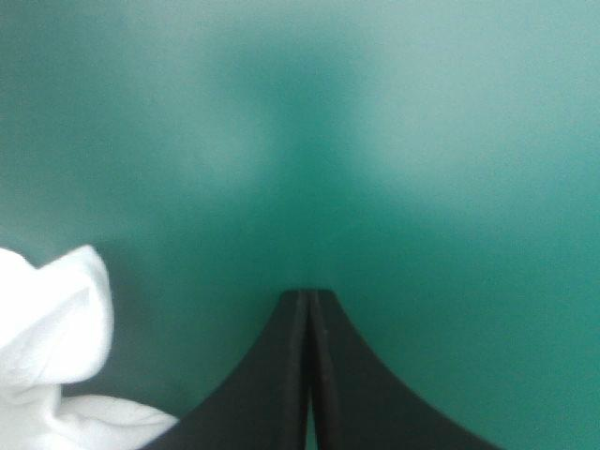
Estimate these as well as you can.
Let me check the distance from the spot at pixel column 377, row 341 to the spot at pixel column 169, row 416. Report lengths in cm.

A string stretched from the spot at pixel column 377, row 341 to the spot at pixel column 169, row 416 would measure 6 centimeters.

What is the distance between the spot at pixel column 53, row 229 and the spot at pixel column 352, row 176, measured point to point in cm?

The actual distance between the spot at pixel column 53, row 229 and the spot at pixel column 352, row 176 is close to 7 centimeters.

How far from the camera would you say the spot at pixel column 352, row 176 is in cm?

The depth of the spot at pixel column 352, row 176 is 11 centimeters.

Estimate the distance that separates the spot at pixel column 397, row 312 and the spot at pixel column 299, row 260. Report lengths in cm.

Between the spot at pixel column 397, row 312 and the spot at pixel column 299, row 260, the distance is 3 centimeters.

